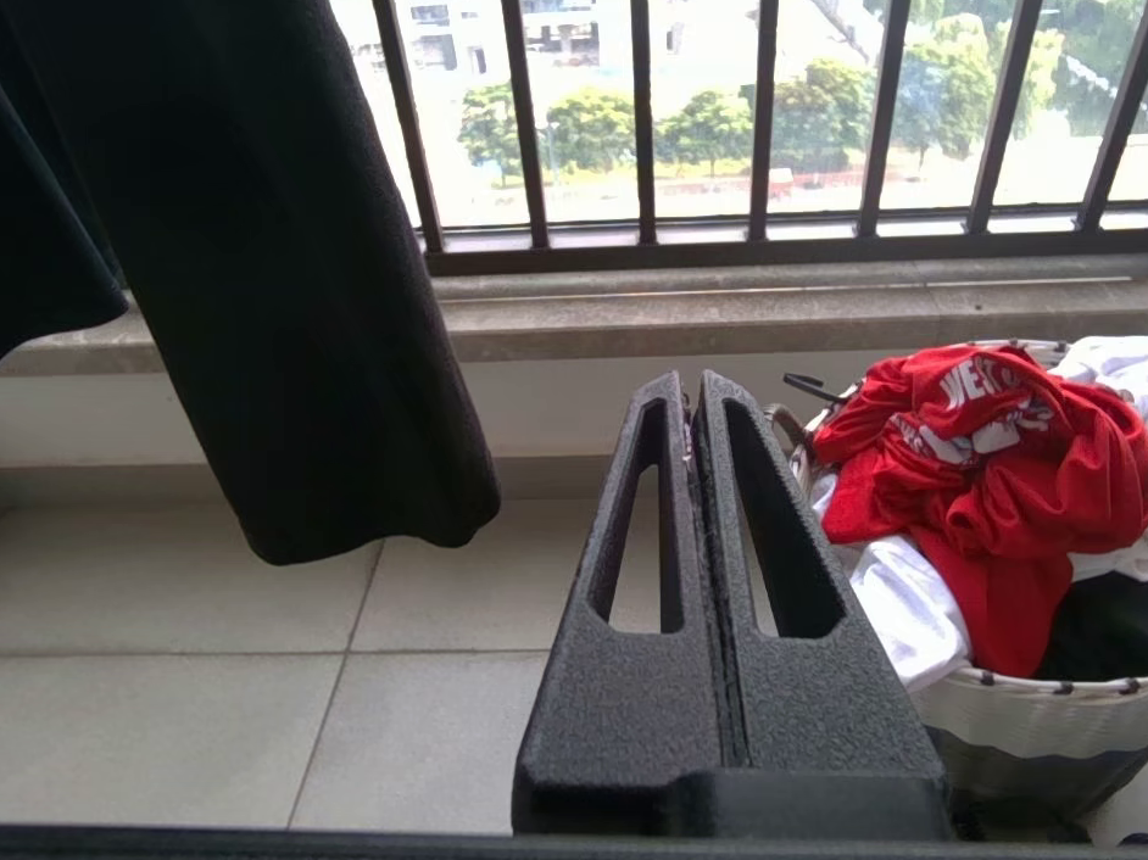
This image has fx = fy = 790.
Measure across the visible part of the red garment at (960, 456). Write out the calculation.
Physical size ~ 19.9 cm
Endpoints: (866, 377), (1073, 551)
Size in pixels = sqrt((1073 - 866)**2 + (551 - 377)**2) = 270 px
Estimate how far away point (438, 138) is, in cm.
88.4
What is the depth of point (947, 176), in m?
0.903
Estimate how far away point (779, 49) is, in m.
0.810
